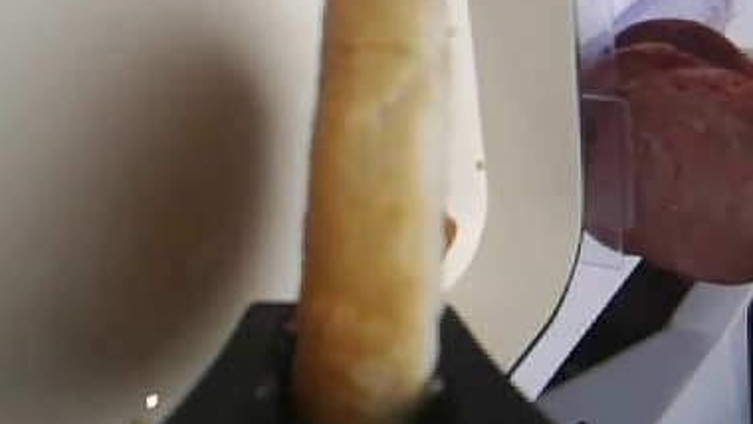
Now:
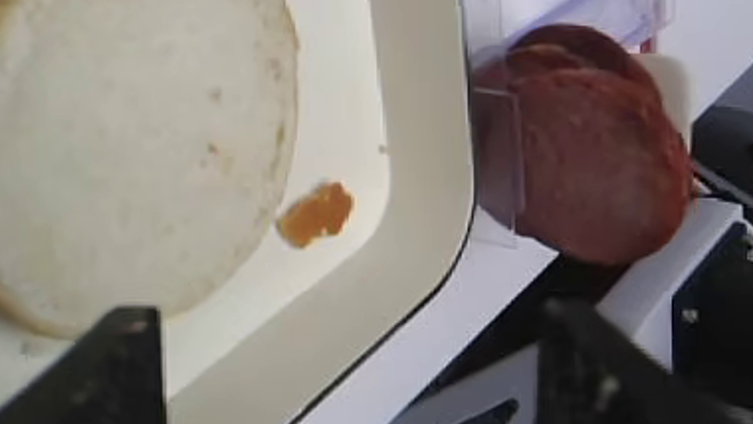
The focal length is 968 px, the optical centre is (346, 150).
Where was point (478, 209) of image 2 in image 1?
[584, 229]
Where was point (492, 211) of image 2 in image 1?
[593, 228]
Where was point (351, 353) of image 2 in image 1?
hidden
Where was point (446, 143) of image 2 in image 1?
[552, 157]
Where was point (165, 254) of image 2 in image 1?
hidden
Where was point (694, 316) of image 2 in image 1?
out of view
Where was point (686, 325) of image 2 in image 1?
out of view
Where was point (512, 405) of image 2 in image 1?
out of view
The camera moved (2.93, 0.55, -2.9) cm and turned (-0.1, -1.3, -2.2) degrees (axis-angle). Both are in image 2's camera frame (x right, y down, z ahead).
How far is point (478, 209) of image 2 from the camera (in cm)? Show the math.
In image 1: (584, 229)
Lens distortion: small
Corrected for the turn = (584, 229) rotated by (0.1, 1.3, 2.2) degrees = (604, 237)
Disparity in x = 604 − 478 = 126 px
Pixels from centre = 604 − 346 = 258 px
Depth = (focal length × move right − pixels from centre × move ahead) / disparity = (968 × 2.93 − 258 × (-2.9)) / 126 = (2836.24 − (-748.2)) / 126 = 3584.44 / 126 = 28.4 cm
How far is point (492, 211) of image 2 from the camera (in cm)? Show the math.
In image 1: (593, 228)
Lens distortion: small
Corrected for the turn = (593, 228) rotated by (0.1, 1.3, 2.2) degrees = (613, 237)
Disparity in x = 613 − 492 = 121 px
Pixels from centre = 613 − 346 = 267 px
Depth = (focal length × move right − pixels from centre × move ahead) / disparity = (968 × 2.93 − 267 × (-2.9)) / 121 = (2836.24 − (-774.3)) / 121 = 3610.54 / 121 = 29.8 cm
